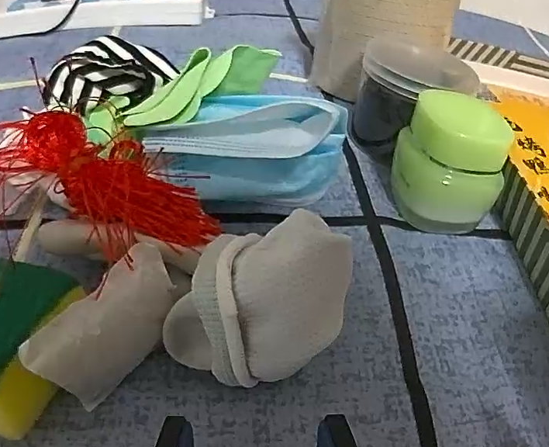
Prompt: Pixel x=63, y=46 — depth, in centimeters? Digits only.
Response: 37.9

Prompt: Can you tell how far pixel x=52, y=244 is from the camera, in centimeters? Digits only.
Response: 16.8

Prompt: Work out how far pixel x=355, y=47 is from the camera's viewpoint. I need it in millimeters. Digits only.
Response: 296

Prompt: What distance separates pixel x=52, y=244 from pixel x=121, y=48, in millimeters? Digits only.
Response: 111

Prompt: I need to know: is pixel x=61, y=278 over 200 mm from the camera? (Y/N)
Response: N

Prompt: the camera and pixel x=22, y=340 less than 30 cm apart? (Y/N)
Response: Y

